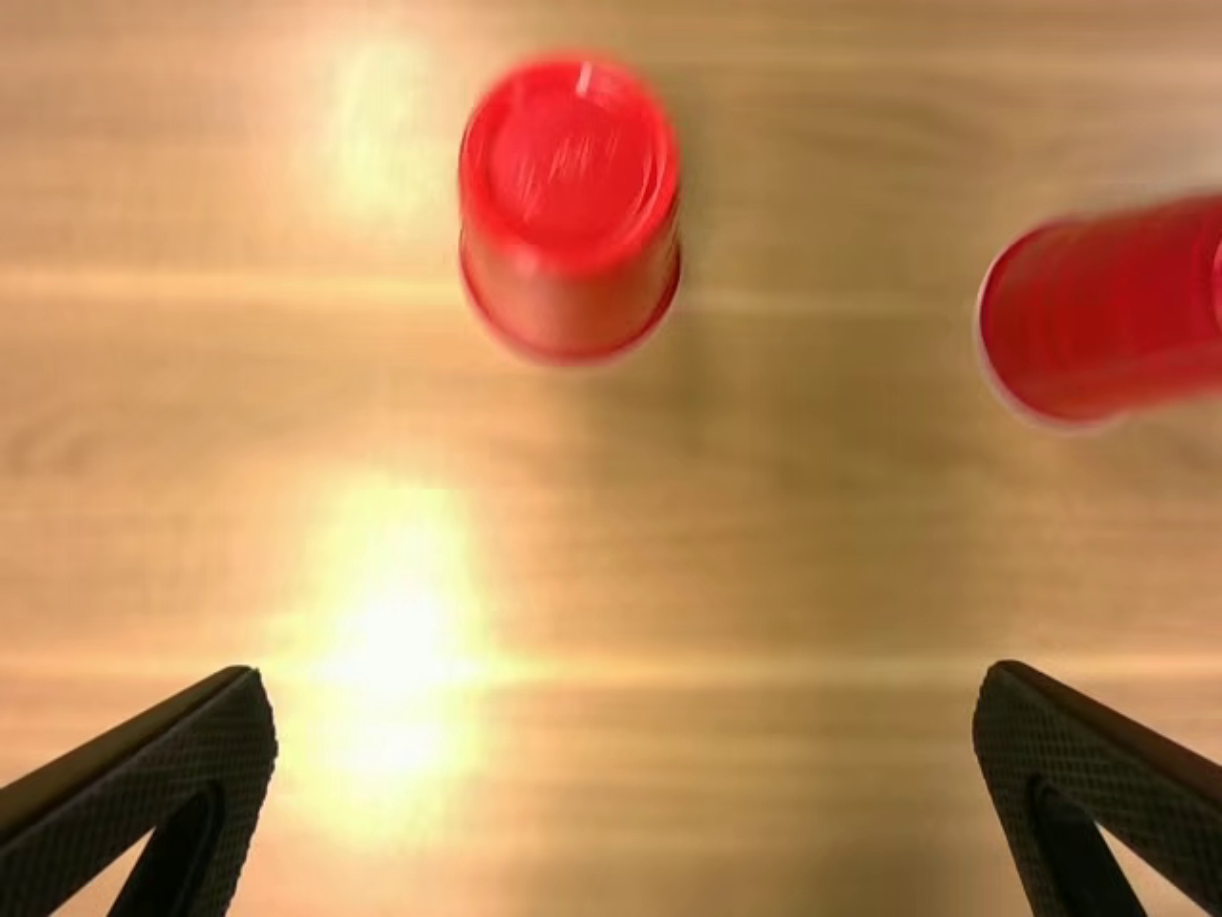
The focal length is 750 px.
Looking at the picture, what's the actual width of the red plastic cup at 569,151? Measure in inches. approximately 2.4 inches
